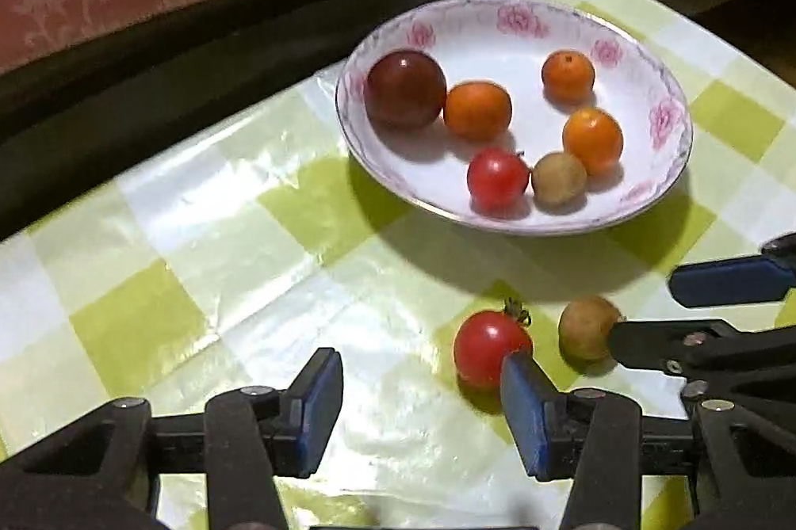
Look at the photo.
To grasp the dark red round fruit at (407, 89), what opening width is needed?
about 4.1 cm
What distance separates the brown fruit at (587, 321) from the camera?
about 22.9 cm
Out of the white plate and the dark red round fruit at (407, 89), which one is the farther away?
the white plate
